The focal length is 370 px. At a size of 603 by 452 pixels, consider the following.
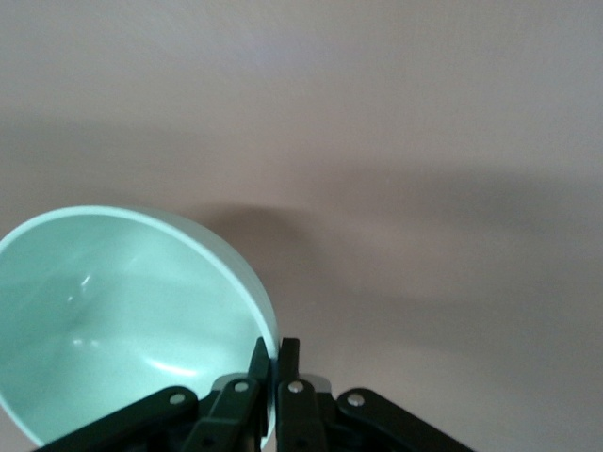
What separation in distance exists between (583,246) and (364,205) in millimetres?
132

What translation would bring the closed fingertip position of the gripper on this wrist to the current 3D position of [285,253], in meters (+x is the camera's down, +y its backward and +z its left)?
(-0.043, -0.071, 0.001)

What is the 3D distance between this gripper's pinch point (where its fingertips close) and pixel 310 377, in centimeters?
2.7

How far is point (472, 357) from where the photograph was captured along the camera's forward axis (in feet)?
0.807

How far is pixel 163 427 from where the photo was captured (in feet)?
0.328

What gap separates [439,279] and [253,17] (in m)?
0.186

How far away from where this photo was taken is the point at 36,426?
0.557 ft

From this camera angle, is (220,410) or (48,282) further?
(48,282)

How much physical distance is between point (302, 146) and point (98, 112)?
0.125 m

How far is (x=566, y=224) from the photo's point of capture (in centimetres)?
21.0

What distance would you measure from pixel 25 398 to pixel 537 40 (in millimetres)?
303

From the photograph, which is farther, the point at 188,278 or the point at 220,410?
the point at 188,278

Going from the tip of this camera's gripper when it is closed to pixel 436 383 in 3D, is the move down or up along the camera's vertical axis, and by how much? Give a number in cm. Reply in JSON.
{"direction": "down", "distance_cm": 5.1}

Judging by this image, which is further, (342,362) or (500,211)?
(342,362)

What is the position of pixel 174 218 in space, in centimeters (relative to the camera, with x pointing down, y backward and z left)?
(-0.4, -15.2, 5.4)

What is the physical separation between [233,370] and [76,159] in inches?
6.44

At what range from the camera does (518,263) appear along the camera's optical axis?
0.221 meters

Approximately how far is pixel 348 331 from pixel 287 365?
0.122 metres

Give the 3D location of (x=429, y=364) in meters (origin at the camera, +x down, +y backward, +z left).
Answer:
(0.095, -0.252, -0.087)

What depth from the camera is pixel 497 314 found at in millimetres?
233

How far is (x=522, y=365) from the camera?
24.4cm

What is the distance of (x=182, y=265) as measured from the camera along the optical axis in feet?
0.593

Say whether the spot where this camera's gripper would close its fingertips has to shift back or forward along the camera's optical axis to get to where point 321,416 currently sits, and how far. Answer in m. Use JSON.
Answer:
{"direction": "back", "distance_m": 0.059}

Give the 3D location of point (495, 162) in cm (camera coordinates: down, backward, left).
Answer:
(-3.6, -20.3, -10.7)

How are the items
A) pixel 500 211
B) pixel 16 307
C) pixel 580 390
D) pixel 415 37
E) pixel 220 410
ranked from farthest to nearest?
pixel 580 390, pixel 500 211, pixel 415 37, pixel 16 307, pixel 220 410

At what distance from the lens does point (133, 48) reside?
0.203 metres

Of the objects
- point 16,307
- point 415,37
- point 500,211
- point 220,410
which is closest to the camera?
point 220,410
